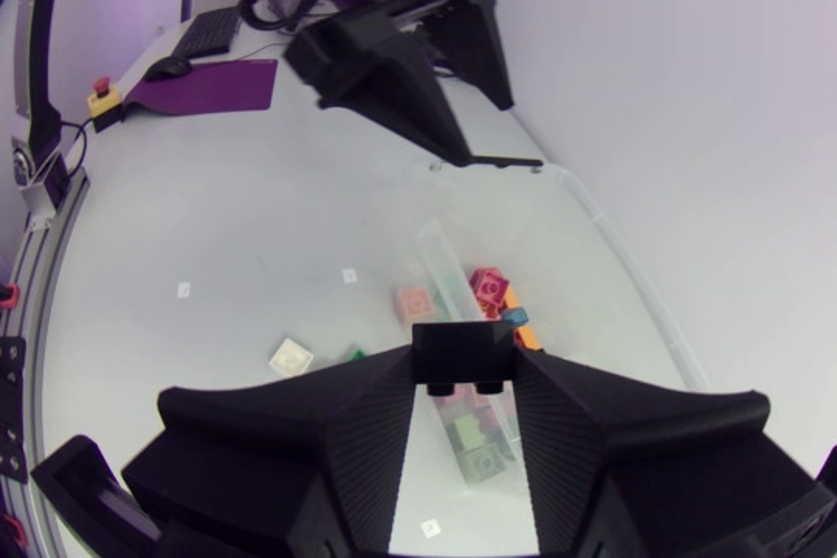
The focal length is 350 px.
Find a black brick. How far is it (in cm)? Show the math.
Position in the image: (459, 349)
Edges: (464, 321), (467, 383)
Span in the image = √((467 - 464)² + (383 - 321)²) = 62 px
Real span ≈ 1.8 cm
Depth = focal length · real span / span in the image = 350 · 1.8 / 62 = 10.2 cm
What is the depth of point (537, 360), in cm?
8.3
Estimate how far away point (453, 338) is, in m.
0.101
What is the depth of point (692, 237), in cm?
48.6
